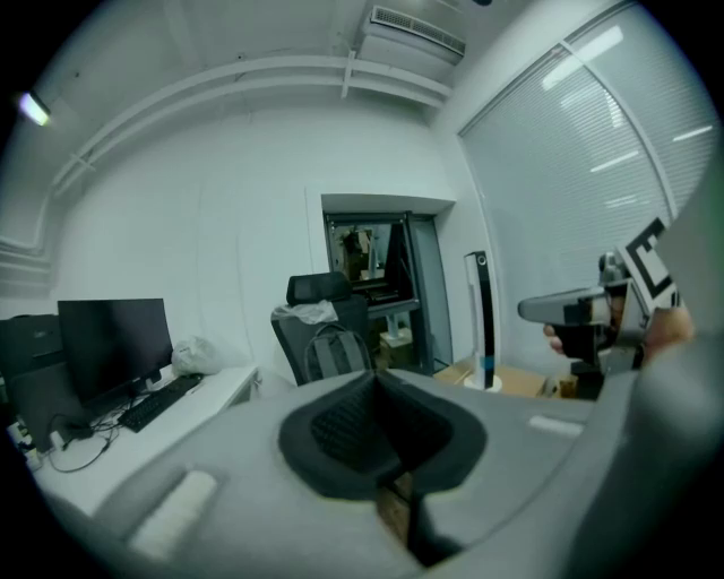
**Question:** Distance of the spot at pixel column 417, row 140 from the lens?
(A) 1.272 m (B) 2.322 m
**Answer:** A

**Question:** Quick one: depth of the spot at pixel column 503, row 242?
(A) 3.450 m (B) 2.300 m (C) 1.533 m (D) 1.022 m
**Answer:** D

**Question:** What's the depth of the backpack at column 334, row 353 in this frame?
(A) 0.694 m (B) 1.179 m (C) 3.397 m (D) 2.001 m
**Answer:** A

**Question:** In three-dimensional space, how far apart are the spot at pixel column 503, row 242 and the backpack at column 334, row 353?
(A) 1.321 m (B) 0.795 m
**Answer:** A

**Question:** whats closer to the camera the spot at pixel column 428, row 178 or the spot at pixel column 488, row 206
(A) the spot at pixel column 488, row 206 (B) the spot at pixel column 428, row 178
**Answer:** A

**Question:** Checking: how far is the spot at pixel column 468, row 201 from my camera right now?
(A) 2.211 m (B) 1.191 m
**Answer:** B

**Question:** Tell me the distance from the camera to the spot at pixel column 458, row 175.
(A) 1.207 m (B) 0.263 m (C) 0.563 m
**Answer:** A

